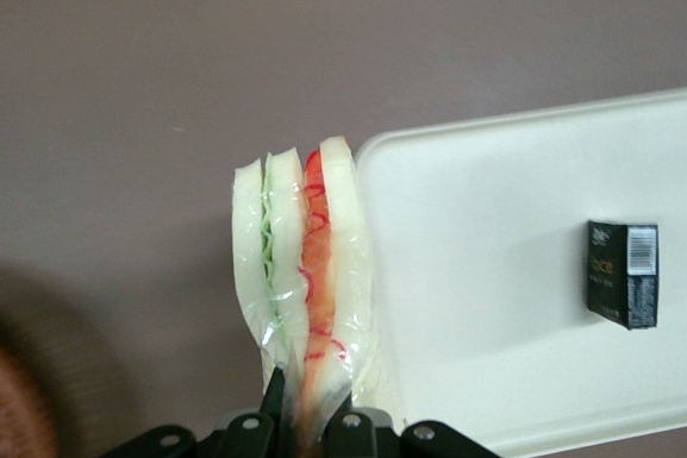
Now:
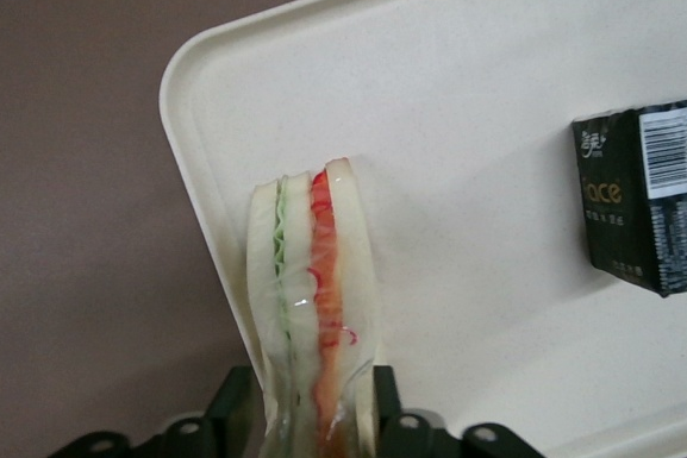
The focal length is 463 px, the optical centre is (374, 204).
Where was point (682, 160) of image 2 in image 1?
[649, 256]
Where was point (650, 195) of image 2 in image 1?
[629, 272]
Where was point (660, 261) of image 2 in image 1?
[629, 309]
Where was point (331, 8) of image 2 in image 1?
[459, 130]
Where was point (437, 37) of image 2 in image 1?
[517, 157]
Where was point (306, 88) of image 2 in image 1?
[436, 174]
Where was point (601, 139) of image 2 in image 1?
[606, 236]
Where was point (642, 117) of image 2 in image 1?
[630, 229]
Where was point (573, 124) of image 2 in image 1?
[589, 222]
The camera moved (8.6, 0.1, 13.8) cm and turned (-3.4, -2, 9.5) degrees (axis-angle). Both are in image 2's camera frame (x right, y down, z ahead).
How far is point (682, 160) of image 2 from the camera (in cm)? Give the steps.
Match in image 1: (649, 256)
Lens distortion: small
Without the rotation = (649, 256) rotated by (3.4, 2, -9.5) degrees = (673, 181)
Parallax in y = 181 - 160 = 21 px
Pixels from centre = 181 - 204 = -23 px
Depth = (focal length * move down - pixels from centre * move ahead) / parallax = (463 * 0.1 - (-23) * 13.8) / 21 = (46.3 - (-317.4)) / 21 = 363.7 / 21 = 17.3 cm
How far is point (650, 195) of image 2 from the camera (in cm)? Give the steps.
Match in image 1: (629, 272)
Lens distortion: small
Without the rotation = (629, 272) rotated by (3.4, 2, -9.5) degrees = (655, 200)
Parallax in x = 655 - 650 = 5 px, too small to triangulate
Depth by eye ≈ 17.4 cm
